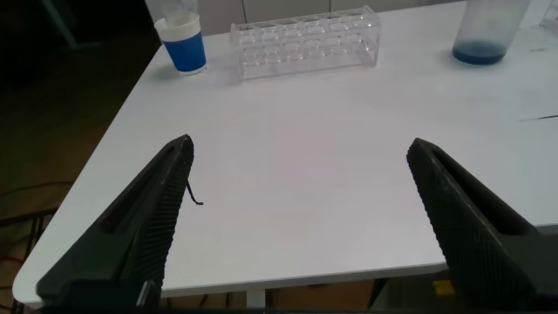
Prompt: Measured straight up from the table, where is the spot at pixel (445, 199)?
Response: Measured up from the table, the spot at pixel (445, 199) is at 6.5in.

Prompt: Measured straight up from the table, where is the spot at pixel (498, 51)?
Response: Measured up from the table, the spot at pixel (498, 51) is at 0.9in.

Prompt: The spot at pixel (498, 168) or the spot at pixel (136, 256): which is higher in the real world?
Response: Of the spot at pixel (498, 168) and the spot at pixel (136, 256), the spot at pixel (136, 256) is higher.

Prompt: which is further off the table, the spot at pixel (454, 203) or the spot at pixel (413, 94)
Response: The one that's higher is the spot at pixel (454, 203).

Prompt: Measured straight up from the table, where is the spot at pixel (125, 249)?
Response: The spot at pixel (125, 249) is 7.4in above the table.

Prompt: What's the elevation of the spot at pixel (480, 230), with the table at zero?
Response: Relative to the table, the height of the spot at pixel (480, 230) is 6.8in.

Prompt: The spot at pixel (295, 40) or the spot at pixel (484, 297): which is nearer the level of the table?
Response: Of the spot at pixel (295, 40) and the spot at pixel (484, 297), the spot at pixel (295, 40) is lower.

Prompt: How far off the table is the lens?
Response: The camera is 9.7in above the table.

